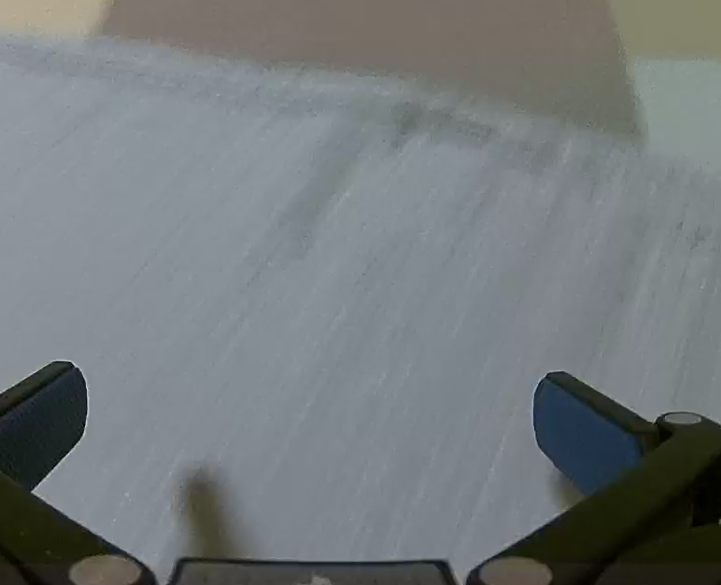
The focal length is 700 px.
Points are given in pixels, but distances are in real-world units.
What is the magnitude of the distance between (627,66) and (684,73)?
2.6cm

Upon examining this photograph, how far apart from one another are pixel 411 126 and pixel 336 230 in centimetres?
5.2

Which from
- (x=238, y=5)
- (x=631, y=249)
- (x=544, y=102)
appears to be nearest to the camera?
(x=631, y=249)

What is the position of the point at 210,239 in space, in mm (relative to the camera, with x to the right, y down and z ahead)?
(-52, -18, 238)

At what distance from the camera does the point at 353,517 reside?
7.58 inches

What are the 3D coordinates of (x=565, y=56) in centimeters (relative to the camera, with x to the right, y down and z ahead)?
(8.6, -9.5, 26.4)

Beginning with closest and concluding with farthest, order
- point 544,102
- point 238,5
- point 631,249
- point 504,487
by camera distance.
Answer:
point 504,487, point 631,249, point 544,102, point 238,5

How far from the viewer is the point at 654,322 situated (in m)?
0.211

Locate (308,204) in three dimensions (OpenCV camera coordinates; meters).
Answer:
(-0.018, -0.031, 0.241)

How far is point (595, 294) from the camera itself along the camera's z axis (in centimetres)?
21.7

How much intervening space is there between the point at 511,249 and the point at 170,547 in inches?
5.64

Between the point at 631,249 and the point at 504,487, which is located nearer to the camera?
the point at 504,487

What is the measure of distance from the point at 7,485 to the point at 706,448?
88 millimetres

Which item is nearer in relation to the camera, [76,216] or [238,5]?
[76,216]

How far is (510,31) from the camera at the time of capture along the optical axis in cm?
27.2

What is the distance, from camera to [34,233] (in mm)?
247

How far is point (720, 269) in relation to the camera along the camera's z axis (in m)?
0.216

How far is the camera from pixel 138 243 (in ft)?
0.786

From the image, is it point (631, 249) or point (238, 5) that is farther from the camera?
point (238, 5)

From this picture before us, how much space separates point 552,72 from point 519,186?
0.193 ft

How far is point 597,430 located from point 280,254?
0.473 feet

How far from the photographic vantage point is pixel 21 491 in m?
0.071

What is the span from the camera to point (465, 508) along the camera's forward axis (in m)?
0.191
